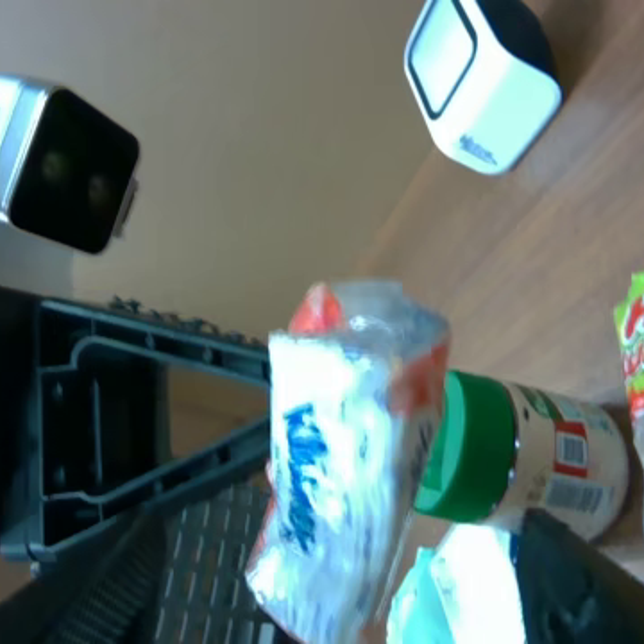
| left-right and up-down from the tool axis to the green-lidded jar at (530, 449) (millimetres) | 76 right, then 74 down |
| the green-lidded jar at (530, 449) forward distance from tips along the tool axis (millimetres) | 120 |
